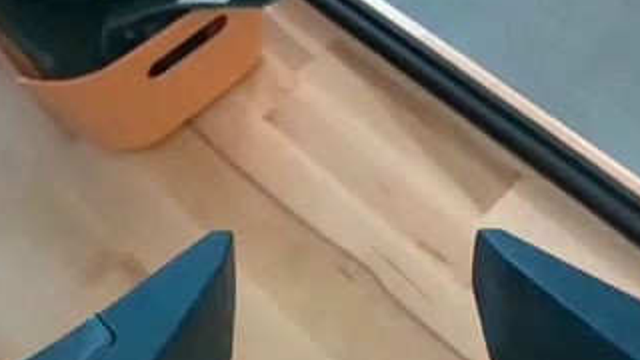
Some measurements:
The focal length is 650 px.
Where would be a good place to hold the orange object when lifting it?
By the slot in its side

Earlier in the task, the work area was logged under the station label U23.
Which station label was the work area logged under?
U23

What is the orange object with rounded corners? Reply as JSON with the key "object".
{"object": "basket"}

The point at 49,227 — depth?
0.449 m or so.

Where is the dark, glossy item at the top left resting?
Inside the orange basket

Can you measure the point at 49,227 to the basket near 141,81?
Just about 0.133 m.

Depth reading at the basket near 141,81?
Roughly 0.397 m from the viewpoint.

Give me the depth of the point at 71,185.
Its depth is about 0.464 m.

